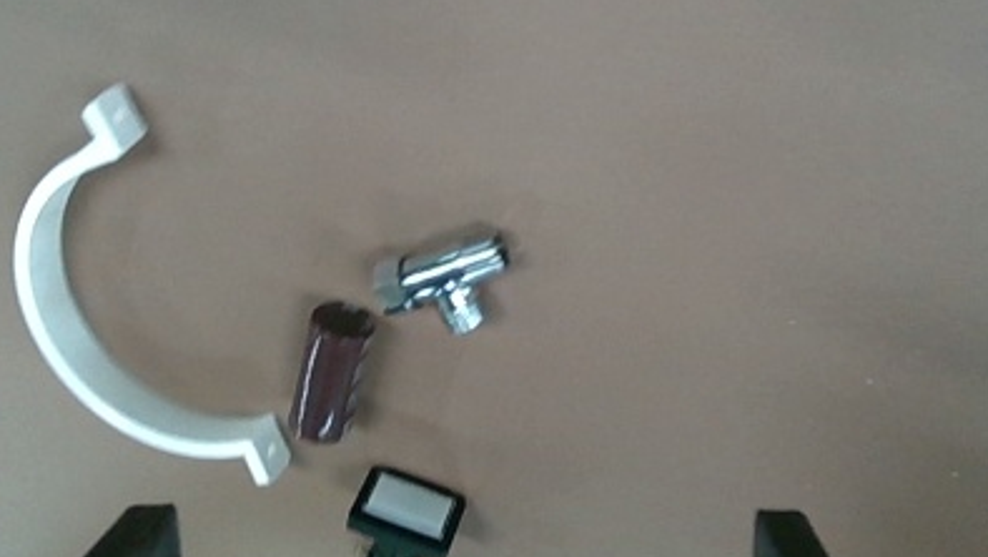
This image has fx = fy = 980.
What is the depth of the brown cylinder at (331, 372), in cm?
46.5
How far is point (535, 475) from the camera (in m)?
0.466
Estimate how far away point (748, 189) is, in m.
0.396
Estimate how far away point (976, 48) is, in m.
0.360
